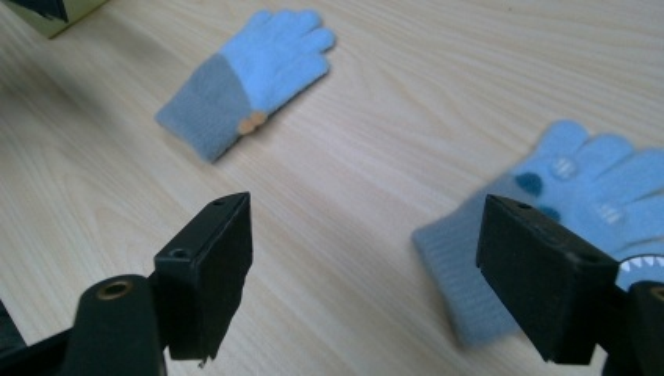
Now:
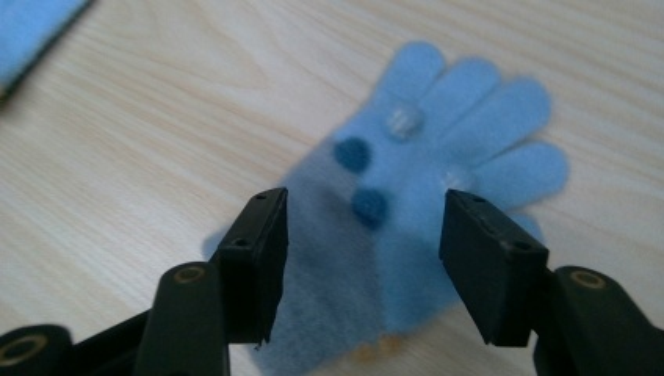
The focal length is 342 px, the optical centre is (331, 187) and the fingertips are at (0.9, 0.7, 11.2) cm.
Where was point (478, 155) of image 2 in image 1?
[624, 196]
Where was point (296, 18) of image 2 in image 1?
[472, 97]
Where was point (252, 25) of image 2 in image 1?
[439, 99]
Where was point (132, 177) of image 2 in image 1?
[346, 186]
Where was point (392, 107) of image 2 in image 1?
[555, 157]
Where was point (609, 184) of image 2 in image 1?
out of view
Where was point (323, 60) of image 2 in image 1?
[492, 125]
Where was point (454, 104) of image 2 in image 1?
[601, 160]
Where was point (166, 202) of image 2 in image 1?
[373, 207]
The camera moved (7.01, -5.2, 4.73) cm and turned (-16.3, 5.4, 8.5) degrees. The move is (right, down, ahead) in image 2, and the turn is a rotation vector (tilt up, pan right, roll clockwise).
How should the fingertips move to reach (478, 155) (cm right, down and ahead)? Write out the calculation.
In image 1: (624, 196)
Lens distortion: small
Corrected for the turn = (624, 196) rotated by (16.3, -5.4, -8.5) degrees = (576, 59)
Parallax in x = 576 − 478 = 98 px
Pixels from centre = 576 − 331 = 245 px
Depth = (focal length × move right − pixels from centre × move ahead) / parallax = (342 × 7.01 − 245 × 4.73) / 98 = (2397.42 − 1158.85) / 98 = 1238.57 / 98 = 12.6 cm
Right of the camera = (x − centre x) × depth / focal length = (478 − 331) × 12.6 / 342 = 5.4 cm
Down from the camera = (y − centre y) × depth / focal length = (155 − 187) × 12.6 / 342 = -1.2 cm
Offset = (right, down, depth) − fingertips = (5.4, -1.2, 12.6) − (0.9, 0.7, 11.2) = (4.5, -1.9, 1.4) cm
Between the fingers? no
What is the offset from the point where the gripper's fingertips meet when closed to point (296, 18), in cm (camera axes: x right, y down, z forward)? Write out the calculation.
In image 1: (472, 97)
Lens distortion: small
Corrected for the turn = (472, 97) rotated by (16.3, -5.4, -8.5) degrees = (428, -34)
Parallax in x = 428 − 296 = 132 px
Pixels from centre = 428 − 331 = 97 px
Depth = (focal length × move right − pixels from centre × move ahead) / parallax = (342 × 7.01 − 97 × 4.73) / 132 = (2397.42 − 458.81) / 132 = 1938.61 / 132 = 14.7 cm
Right of the camera = (x − centre x) × depth / focal length = (296 − 331) × 14.7 / 342 = -1.5 cm
Down from the camera = (y − centre y) × depth / focal length = (18 − 187) × 14.7 / 342 = -7.3 cm
Offset = (right, down, depth) − fingertips = (-1.5, -7.3, 14.7) − (0.9, 0.7, 11.2) = (-2.4, -8.0, 3.5) cm
Between the fingers? no
